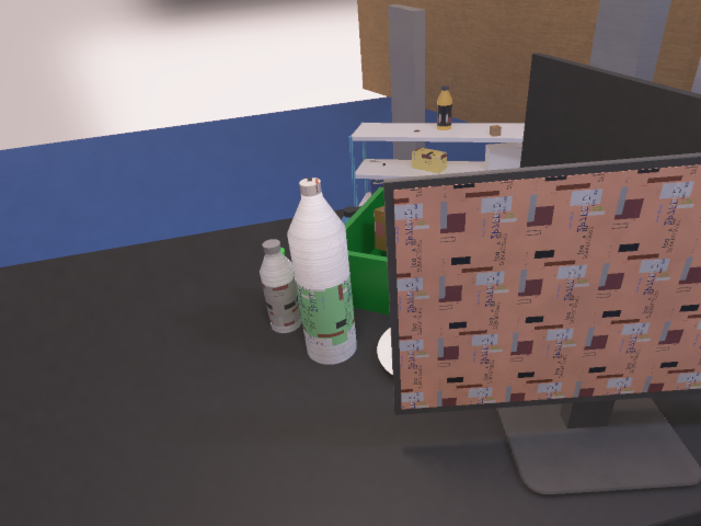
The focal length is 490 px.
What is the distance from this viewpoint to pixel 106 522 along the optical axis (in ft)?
2.004

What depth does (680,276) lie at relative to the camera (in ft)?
1.701

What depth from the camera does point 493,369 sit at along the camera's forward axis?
0.586 meters

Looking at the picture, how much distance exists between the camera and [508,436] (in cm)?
65.8

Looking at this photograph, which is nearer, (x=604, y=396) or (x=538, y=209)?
(x=538, y=209)

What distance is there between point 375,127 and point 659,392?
1649 mm

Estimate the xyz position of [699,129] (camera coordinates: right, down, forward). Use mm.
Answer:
(581, -222, 808)

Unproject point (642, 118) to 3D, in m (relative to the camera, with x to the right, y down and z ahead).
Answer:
(0.555, -0.274, 0.922)

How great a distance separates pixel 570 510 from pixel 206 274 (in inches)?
32.53

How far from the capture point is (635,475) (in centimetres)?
59.6

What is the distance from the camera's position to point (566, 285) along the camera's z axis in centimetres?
52.2

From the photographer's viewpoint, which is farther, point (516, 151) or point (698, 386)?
point (516, 151)

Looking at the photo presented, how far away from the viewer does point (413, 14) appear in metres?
2.618

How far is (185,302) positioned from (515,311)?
0.703m

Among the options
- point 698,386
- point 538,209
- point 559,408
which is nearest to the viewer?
point 538,209

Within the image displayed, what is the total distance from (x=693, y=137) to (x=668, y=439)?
509mm

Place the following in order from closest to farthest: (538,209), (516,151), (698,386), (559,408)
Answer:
1. (538,209)
2. (698,386)
3. (559,408)
4. (516,151)

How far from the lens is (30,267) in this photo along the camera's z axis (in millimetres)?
1186

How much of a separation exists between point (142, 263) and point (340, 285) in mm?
635

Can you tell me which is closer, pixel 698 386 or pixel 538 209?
pixel 538 209

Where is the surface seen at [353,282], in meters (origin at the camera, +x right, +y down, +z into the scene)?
(0.005, 0.036, 0.912)

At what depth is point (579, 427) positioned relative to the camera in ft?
2.166

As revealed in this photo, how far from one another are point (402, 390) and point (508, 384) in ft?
0.431
